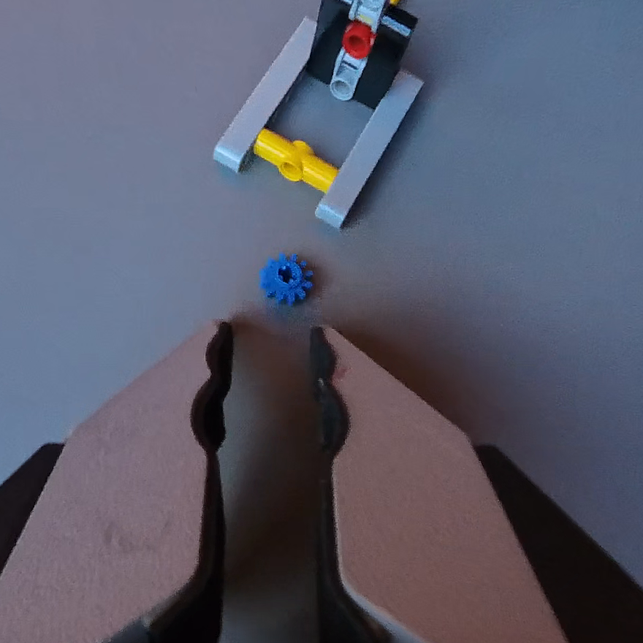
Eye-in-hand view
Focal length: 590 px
- Find the distance between the grey frame sub-assembly at <320, 94> and the camera.
- 18 cm
- Is the small blue gear at <286, 279> out past 40 cm from the camera? Reply YES or NO.
- NO
- How far does the camera sit from the spot at pixel <136, 102>?
- 17 cm
- From where this photo was taken, how far away is the spot at pixel <432, 576>?
- 7 cm
- Pick the farther one: the spot at pixel <62, 497> or the spot at pixel <609, 234>.
- the spot at pixel <609, 234>
- Estimate how far the grey frame sub-assembly at <320, 94> lies from the small blue gear at <286, 279> in the physical scene.
- 6 cm
- What's the camera depth reading for the spot at pixel <326, 635>?
- 7 cm
- Camera-to-spot at pixel <557, 295> range?
- 18 cm
